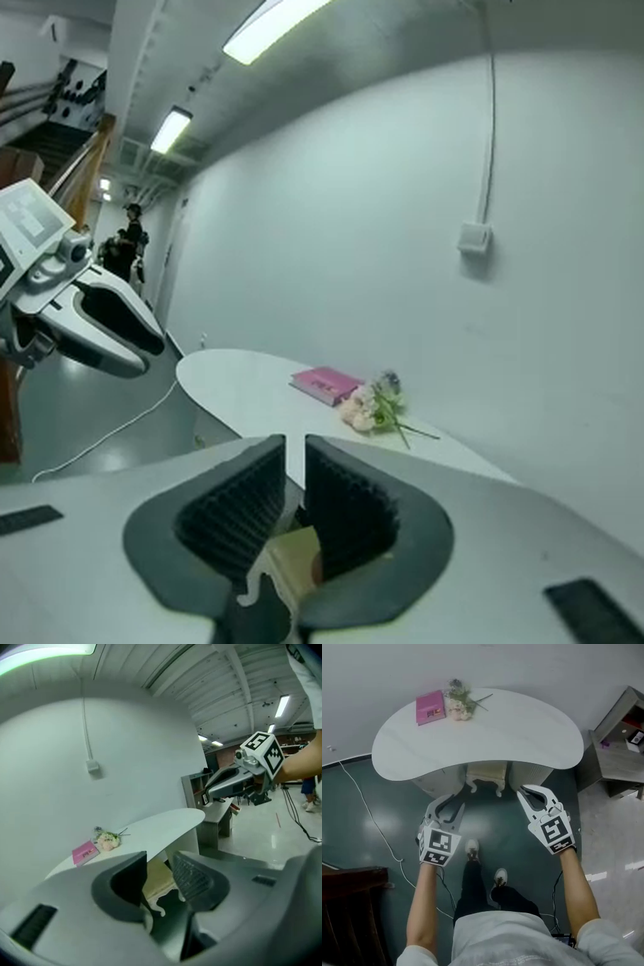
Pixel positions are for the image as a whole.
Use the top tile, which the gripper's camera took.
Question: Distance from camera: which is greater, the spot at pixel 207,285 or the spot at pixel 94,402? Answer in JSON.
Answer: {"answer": "spot at pixel 207,285"}

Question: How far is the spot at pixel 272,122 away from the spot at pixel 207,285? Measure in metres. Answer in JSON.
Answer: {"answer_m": 1.38}

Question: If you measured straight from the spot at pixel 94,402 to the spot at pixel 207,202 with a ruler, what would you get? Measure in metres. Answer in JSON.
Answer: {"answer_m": 2.01}

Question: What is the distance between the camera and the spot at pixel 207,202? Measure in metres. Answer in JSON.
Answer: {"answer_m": 2.23}

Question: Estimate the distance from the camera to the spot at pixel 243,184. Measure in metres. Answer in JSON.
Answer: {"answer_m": 1.73}

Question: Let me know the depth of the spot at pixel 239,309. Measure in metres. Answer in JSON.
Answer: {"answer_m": 1.53}

